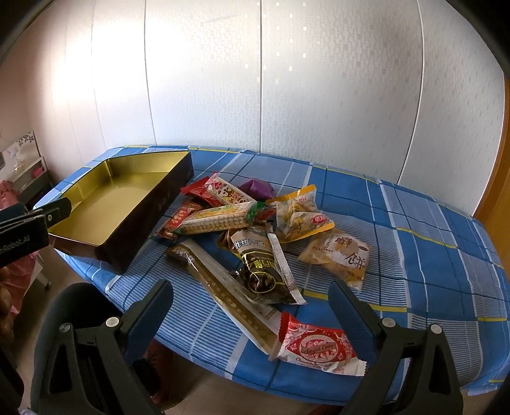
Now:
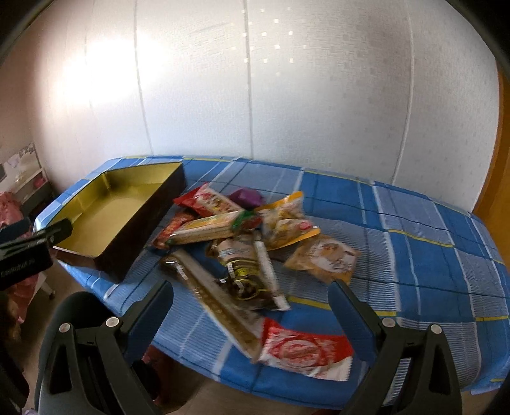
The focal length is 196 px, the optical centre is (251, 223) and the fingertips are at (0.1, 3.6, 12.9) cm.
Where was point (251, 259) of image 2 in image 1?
[266, 251]
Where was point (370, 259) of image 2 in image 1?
[381, 255]
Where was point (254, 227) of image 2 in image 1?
[266, 219]
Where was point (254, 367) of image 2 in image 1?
[272, 364]
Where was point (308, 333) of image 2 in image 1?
[326, 328]
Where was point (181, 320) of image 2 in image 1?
[191, 315]
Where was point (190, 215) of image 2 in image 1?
[198, 205]
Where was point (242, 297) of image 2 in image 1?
[258, 290]
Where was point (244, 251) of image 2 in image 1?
[259, 242]
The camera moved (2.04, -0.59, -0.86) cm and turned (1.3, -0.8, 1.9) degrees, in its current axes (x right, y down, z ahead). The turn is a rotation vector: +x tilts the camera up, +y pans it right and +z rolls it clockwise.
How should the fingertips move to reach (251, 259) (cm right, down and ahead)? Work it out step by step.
Same point in image 1: (266, 251)
Lens distortion: small
Without the rotation = (266, 251) rotated by (-1.3, 0.8, -1.9) degrees = (270, 255)
Shift in x = 270 - 251 = 19 px
Pixels from centre = 270 - 251 = 19 px
Depth = (focal length × move right - pixels from centre × move ahead) / shift = (196 × 2.04 - 19 × (-0.86)) / 19 = (399.84 - (-16.34)) / 19 = 416.18 / 19 = 21.9 cm
Right of the camera = (x - centre x) × depth / focal length = (251 - 251) × 21.9 / 196 = 0.0 cm
Down from the camera = (y - centre y) × depth / focal length = (259 - 223) × 21.9 / 196 = 4.0 cm
From the fingertips = (right, down, depth) - fingertips = (0.0, 4.0, 21.9) - (0.1, 3.6, 12.9) = (-0.1, 0.4, 9.0) cm
Between the fingers? no
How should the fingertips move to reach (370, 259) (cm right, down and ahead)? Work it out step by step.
Same point in image 1: (381, 255)
Lens distortion: too large to triangulate
Depth by eye ≈ 22.9 cm
Right of the camera ≈ 16.4 cm
Down from the camera ≈ 5.0 cm
From the fingertips = (right, down, depth) - fingertips = (16.4, 5.0, 22.9) - (0.1, 3.6, 12.9) = (16.3, 1.4, 10.0) cm
Between the fingers? no
